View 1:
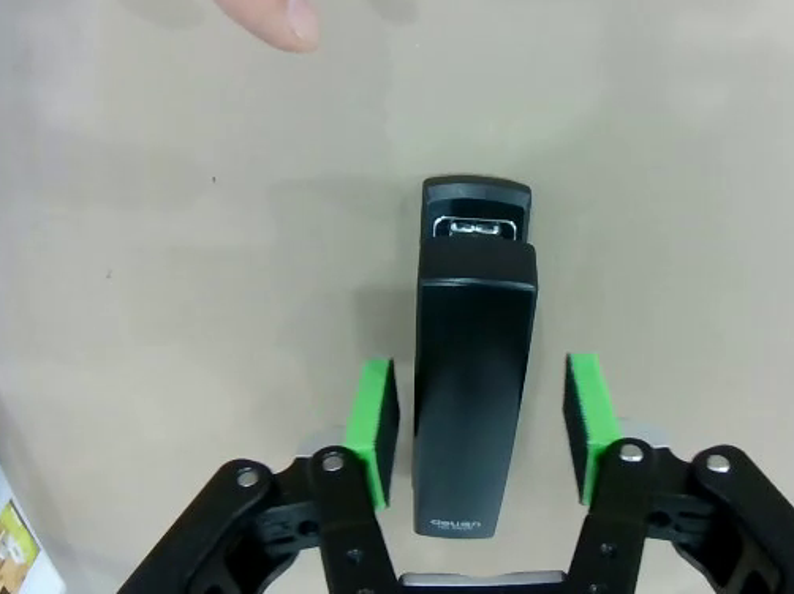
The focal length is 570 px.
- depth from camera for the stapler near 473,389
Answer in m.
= 0.137
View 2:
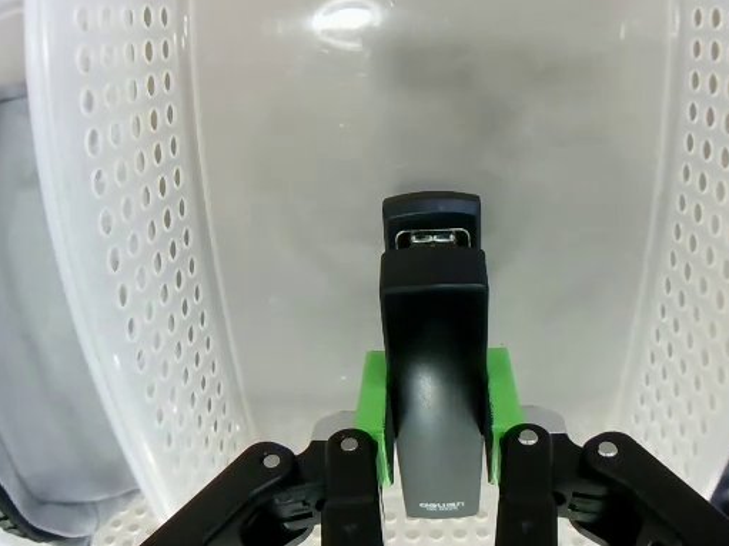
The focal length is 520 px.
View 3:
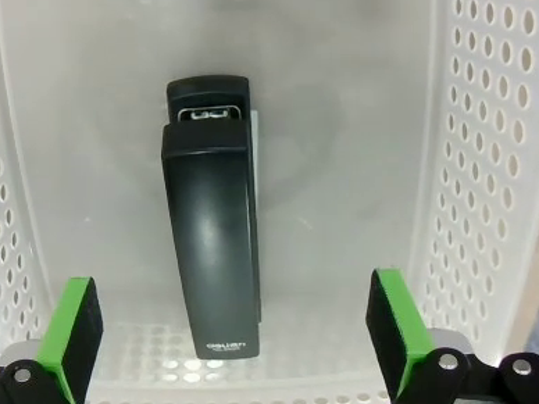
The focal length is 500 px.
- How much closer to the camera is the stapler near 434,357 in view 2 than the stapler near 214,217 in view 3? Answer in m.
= 0.043
